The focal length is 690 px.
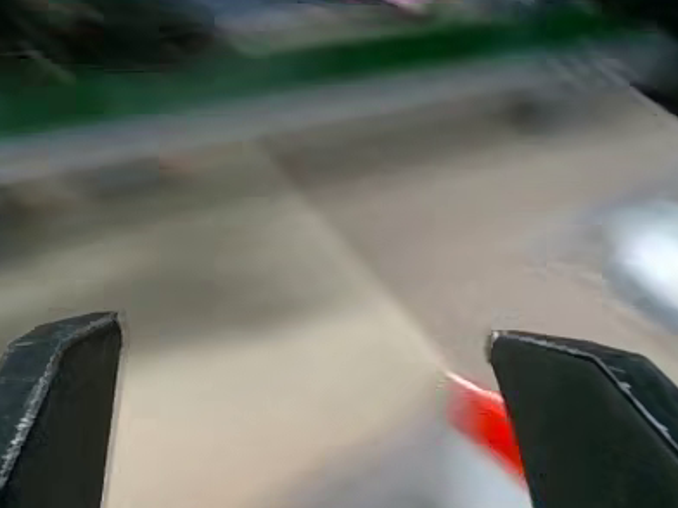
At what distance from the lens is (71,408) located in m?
0.07

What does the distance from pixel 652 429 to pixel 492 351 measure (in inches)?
1.56

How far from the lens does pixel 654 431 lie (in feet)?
0.23

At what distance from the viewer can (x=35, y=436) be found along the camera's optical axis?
0.06 meters

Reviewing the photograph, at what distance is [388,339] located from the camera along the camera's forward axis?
0.38m

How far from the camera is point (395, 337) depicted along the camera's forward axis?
0.38m

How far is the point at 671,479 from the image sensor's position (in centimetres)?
6.6

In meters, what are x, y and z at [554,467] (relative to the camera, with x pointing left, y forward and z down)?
(-0.027, 0.088, 0.027)

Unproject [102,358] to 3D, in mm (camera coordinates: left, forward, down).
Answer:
(31, 86, 14)

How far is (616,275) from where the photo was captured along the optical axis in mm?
416

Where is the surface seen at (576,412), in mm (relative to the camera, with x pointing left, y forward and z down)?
(-28, 83, 19)

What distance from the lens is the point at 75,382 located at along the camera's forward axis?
0.07 metres

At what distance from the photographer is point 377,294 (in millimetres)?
404
